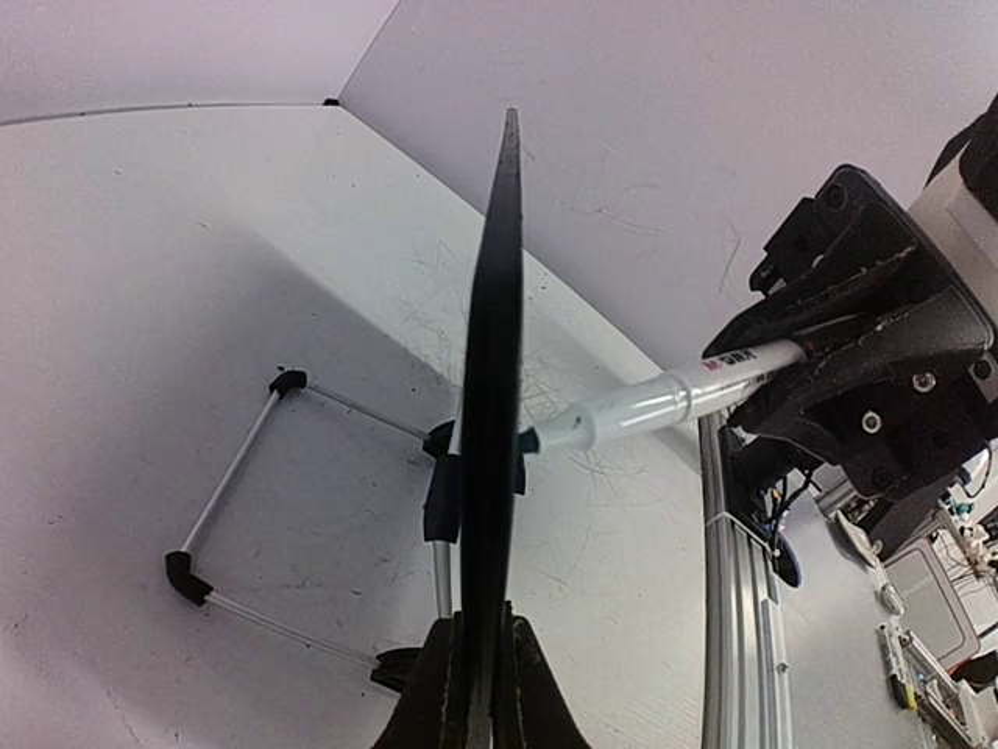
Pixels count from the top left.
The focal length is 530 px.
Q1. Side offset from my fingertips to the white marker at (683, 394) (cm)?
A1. Right by 3.5 cm.

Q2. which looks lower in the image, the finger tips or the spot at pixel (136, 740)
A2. The spot at pixel (136, 740).

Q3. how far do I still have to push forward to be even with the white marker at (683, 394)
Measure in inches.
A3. 0.7 in.

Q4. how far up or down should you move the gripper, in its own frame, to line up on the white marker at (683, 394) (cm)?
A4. Up by 4.3 cm.

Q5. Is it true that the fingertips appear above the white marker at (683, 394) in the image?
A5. No.

